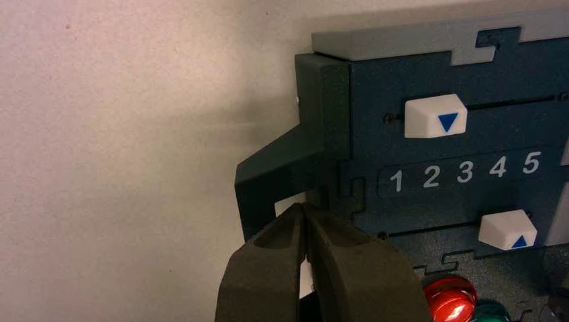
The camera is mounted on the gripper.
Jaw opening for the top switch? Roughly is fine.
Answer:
13 millimetres
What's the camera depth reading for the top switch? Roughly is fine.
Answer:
88 millimetres
